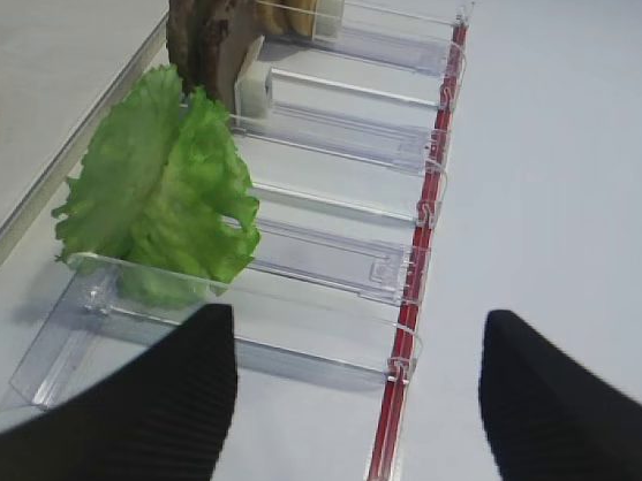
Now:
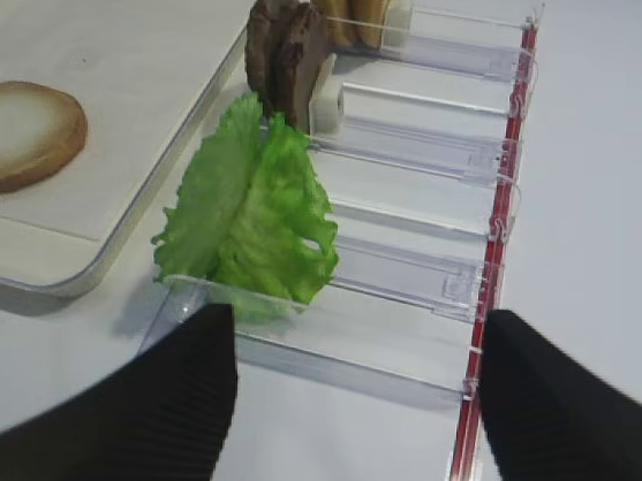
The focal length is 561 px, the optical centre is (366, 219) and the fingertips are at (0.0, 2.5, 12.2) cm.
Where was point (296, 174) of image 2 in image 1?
[216, 148]
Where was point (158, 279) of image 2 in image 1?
[61, 257]
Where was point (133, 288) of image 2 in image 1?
[36, 271]
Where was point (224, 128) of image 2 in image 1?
[136, 96]
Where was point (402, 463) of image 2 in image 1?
[323, 446]
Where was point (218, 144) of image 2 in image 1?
[129, 113]
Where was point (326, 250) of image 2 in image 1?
[247, 228]
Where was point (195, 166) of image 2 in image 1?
[102, 134]
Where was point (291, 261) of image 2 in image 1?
[209, 240]
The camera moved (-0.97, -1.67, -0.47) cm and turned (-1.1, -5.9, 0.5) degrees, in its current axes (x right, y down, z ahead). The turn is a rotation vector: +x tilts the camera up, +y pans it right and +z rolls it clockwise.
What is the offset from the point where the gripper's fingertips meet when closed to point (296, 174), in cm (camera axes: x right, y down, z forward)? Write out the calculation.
In image 1: (216, 148)
Lens distortion: small
Without the rotation = (216, 148) rotated by (1.1, 5.9, -0.5) degrees = (276, 140)
Parallax in y = 140 - 174 = -34 px
Pixels from centre = 140 - 219 = -79 px
Depth = (focal length × move down - pixels from centre × move ahead) / parallax = (561 × (-1.67) - (-79) × (-0.47)) / (-34) = (-936.87 - 37.13) / (-34) = -974 / (-34) = 28.6 cm
Right of the camera = (x - centre x) × depth / focal length = (296 - 366) × 28.6 / 561 = -3.6 cm
Down from the camera = (y - centre y) × depth / focal length = (174 - 219) × 28.6 / 561 = -2.3 cm
From the fingertips = (right, down, depth) - fingertips = (-3.6, -2.3, 28.6) - (0.0, 2.5, 12.2) = (-3.6, -4.8, 16.4) cm
Is that point where the fingertips would close? no
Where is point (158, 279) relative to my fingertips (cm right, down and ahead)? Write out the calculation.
In image 1: (61, 257)
Lens distortion: small
Without the rotation = (61, 257) rotated by (1.1, 5.9, -0.5) degrees = (133, 247)
Parallax in y = 247 - 279 = -32 px
Pixels from centre = 247 - 219 = 28 px
Depth = (focal length × move down - pixels from centre × move ahead) / parallax = (561 × (-1.67) - 28 × (-0.47)) / (-32) = (-936.87 - (-13.16)) / (-32) = -923.71 / (-32) = 28.9 cm
Right of the camera = (x - centre x) × depth / focal length = (158 - 366) × 28.9 / 561 = -10.7 cm
Down from the camera = (y - centre y) × depth / focal length = (279 - 219) × 28.9 / 561 = 3.1 cm
From the fingertips = (right, down, depth) - fingertips = (-10.7, 3.1, 28.9) - (0.0, 2.5, 12.2) = (-10.7, 0.6, 16.7) cm
Is that point where the fingertips would close? no
